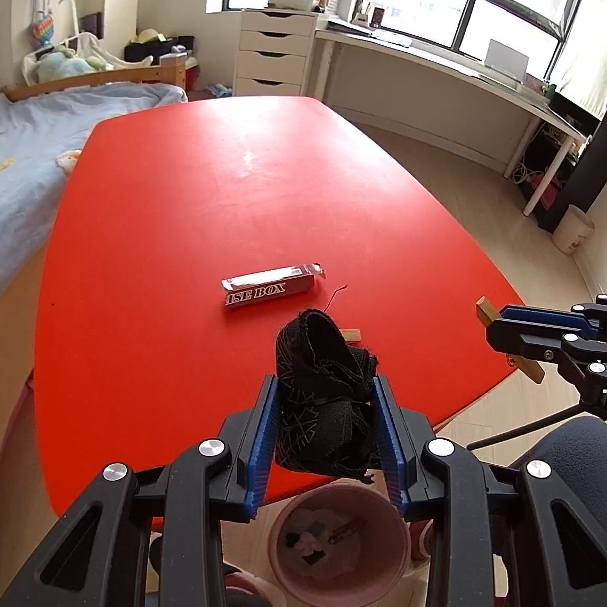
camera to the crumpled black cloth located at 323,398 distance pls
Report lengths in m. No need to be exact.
0.11 meters

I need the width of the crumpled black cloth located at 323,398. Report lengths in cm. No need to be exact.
3 centimeters

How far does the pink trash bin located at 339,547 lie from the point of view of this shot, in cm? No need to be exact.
52 centimeters

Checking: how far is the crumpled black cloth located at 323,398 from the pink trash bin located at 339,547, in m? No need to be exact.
0.60 meters

